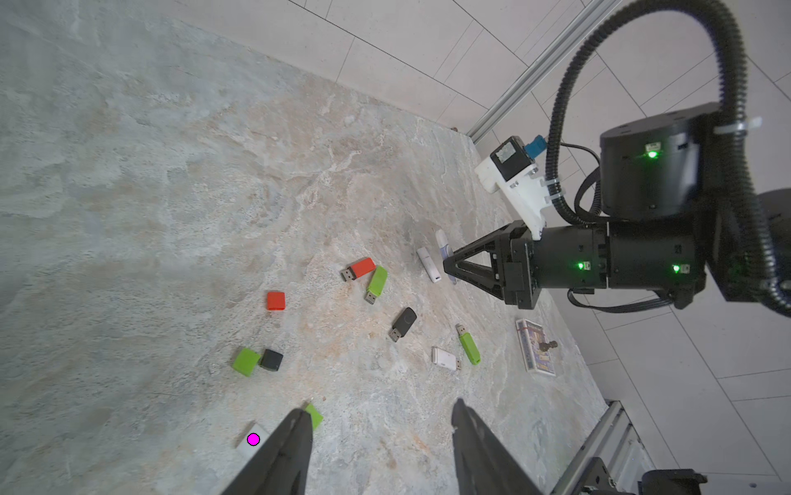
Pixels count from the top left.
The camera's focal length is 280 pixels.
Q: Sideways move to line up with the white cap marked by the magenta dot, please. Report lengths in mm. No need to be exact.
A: Left 105 millimeters.
